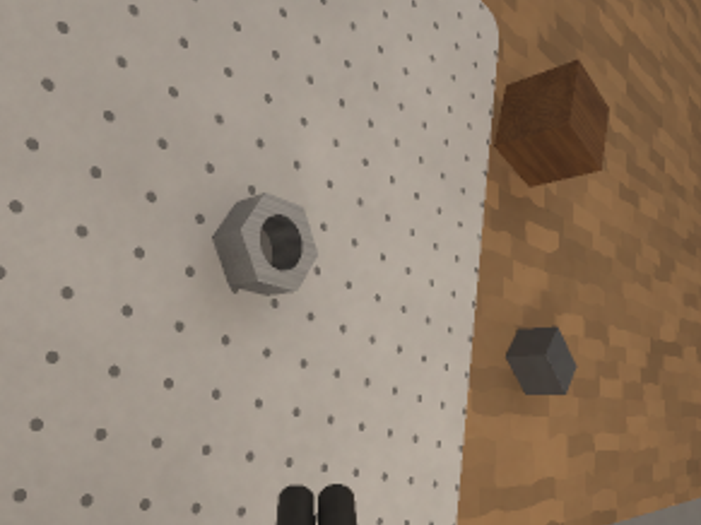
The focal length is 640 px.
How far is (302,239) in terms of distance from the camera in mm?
283

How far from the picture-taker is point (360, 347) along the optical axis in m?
0.33

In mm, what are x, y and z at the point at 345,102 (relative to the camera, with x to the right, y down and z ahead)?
(-4, -83, 350)

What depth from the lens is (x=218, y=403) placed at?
262mm

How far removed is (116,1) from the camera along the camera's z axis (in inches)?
10.06

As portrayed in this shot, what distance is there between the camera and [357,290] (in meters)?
0.34

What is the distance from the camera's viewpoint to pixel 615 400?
0.58 metres

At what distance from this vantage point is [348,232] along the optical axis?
0.34 metres

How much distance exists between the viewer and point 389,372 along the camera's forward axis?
1.139 ft

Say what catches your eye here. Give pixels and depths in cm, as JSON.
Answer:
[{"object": "nut", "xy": [283, 239], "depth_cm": 29.1}, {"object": "block", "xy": [540, 362], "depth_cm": 43.1}, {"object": "cube", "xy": [552, 126], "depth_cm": 44.1}]

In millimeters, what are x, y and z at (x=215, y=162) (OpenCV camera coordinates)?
(-60, -42, 280)
